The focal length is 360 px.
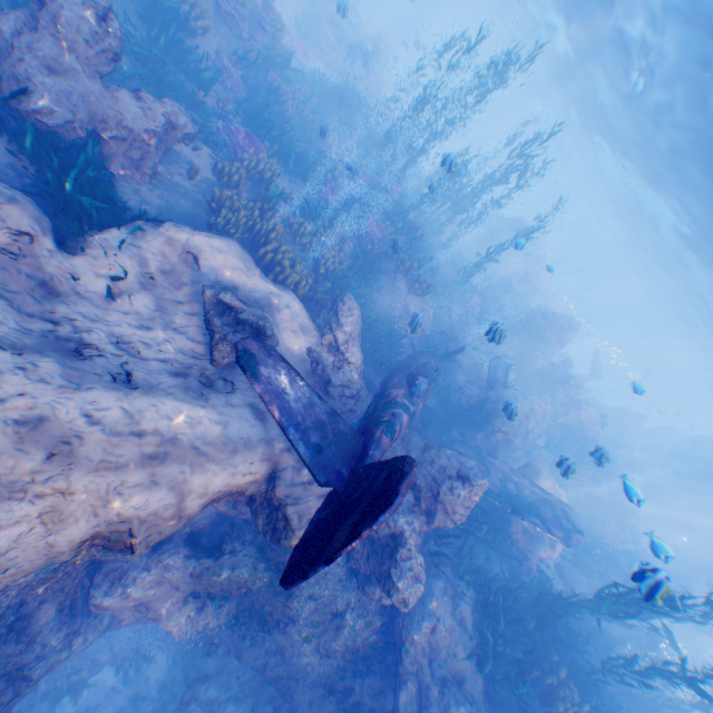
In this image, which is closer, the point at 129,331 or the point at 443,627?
the point at 129,331

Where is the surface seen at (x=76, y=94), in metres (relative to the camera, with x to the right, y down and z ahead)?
(-4.91, -4.60, 6.25)

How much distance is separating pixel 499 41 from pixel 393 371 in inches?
2205

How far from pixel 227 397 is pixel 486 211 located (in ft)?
61.5

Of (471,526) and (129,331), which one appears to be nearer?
(129,331)

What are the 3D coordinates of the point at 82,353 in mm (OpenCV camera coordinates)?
(-3752, -38, 4891)

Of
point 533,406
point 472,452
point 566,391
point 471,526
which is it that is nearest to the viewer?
point 471,526

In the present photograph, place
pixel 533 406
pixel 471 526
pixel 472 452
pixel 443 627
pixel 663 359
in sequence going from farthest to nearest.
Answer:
pixel 663 359 → pixel 533 406 → pixel 472 452 → pixel 471 526 → pixel 443 627

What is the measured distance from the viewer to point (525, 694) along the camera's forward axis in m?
8.45

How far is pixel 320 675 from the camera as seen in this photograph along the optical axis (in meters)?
8.48

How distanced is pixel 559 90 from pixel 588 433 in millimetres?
31612

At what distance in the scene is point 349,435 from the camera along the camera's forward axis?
5.90 meters

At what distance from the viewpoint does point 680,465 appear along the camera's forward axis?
95.9ft

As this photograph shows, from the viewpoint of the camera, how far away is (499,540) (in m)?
11.3

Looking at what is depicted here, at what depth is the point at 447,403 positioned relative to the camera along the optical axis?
1367cm

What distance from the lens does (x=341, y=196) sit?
1441 cm

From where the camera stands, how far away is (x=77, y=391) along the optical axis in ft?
14.1

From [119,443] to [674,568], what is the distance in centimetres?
3206

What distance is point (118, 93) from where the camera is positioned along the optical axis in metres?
6.83

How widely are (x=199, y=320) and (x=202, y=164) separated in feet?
18.5

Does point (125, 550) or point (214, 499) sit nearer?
point (125, 550)

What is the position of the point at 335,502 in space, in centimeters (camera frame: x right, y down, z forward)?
(-27, 192, 467)

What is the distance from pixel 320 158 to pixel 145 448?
46.1 feet
